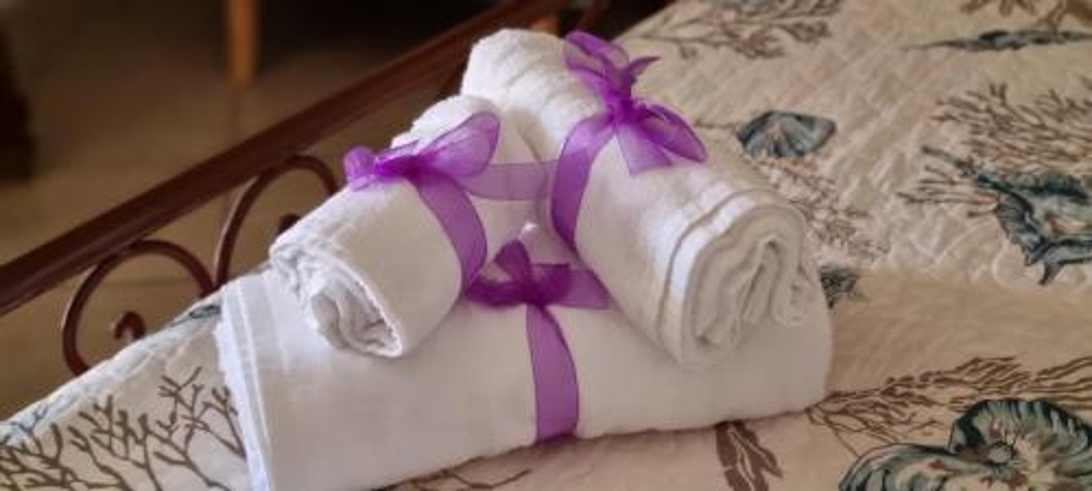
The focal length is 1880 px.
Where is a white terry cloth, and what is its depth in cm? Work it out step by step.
Position in the image: (660, 214)
Edges: (477, 44), (796, 324)
Size in the image = √((796 - 477)² + (324 - 44)²) = 424 px
True size ≈ 28.0 cm
Depth = focal length · true size / size in the image = 1880 · 28.0 / 424 = 124.2 cm
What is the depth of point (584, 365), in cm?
125.1
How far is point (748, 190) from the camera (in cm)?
123.4
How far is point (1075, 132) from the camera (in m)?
1.703
